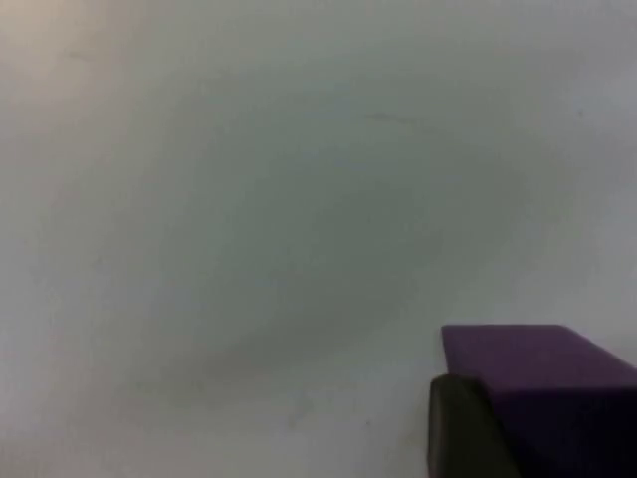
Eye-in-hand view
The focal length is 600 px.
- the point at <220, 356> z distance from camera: 0.155 metres.
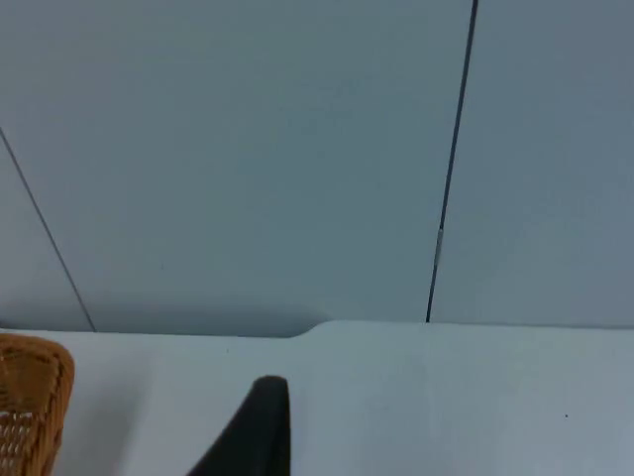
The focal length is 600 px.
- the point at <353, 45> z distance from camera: 0.466 metres.
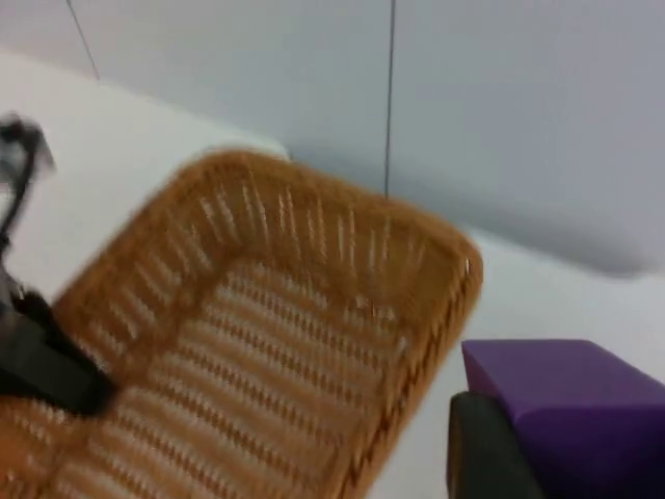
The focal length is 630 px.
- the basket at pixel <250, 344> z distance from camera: 0.559 metres.
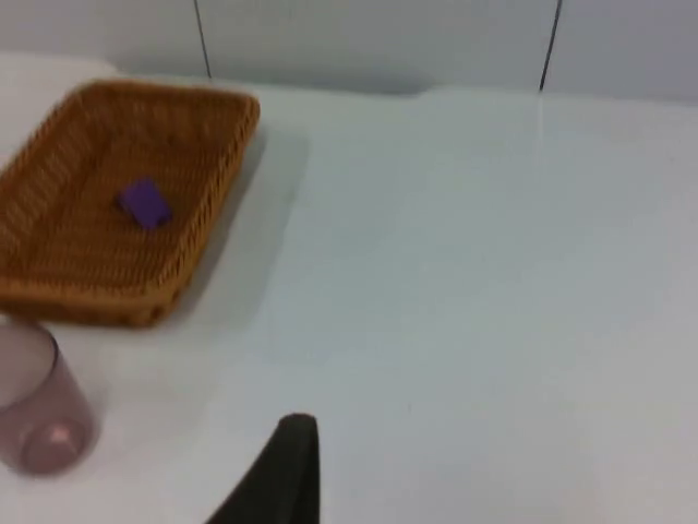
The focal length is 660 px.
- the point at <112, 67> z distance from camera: 0.857 metres.
